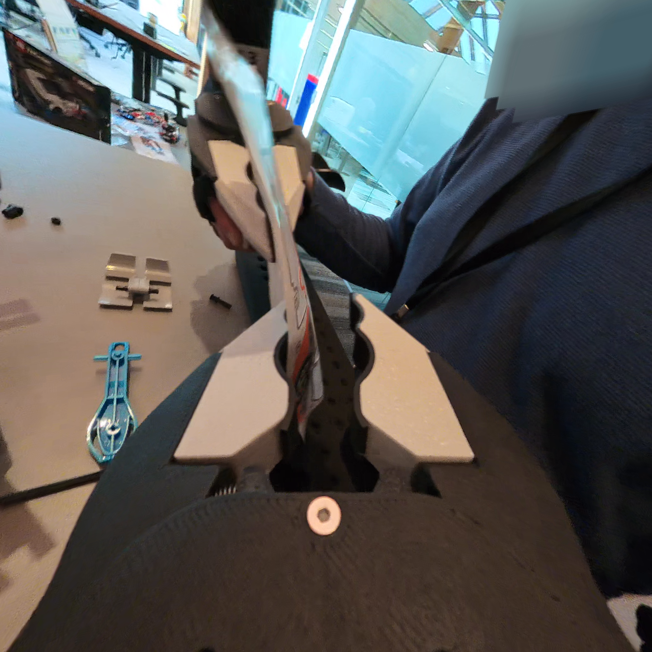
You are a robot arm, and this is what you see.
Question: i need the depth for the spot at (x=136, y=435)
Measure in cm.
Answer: 6.7 centimeters

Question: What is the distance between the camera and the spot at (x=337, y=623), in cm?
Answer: 3.8 centimeters

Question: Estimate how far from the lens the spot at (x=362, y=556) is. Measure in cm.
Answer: 4.4 centimeters

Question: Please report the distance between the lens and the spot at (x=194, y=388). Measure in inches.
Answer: 3.2 inches

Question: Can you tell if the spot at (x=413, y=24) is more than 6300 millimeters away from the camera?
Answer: no

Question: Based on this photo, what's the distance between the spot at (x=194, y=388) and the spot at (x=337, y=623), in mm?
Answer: 63 millimeters

